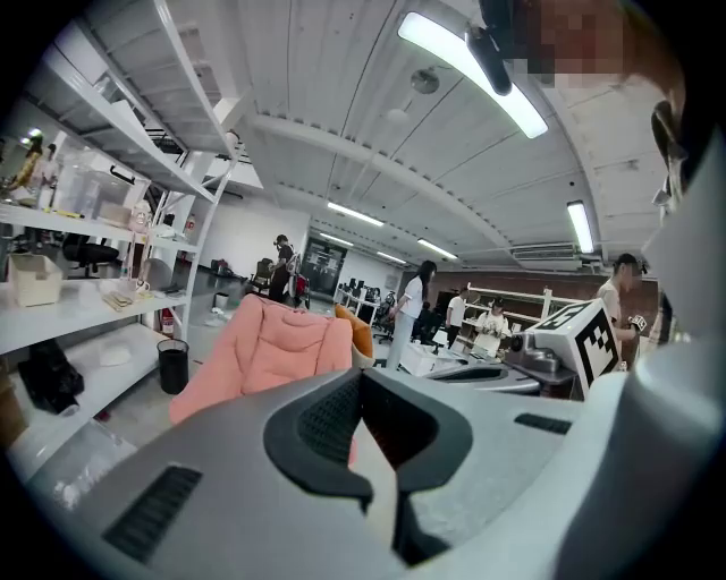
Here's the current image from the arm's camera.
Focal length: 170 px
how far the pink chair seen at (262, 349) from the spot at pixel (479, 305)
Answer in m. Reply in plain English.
The vector from the pink chair seen at (262, 349) to the spot at pixel (479, 305) has a length of 4.70 m.

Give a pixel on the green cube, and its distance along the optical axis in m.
The camera can't see the green cube from here.

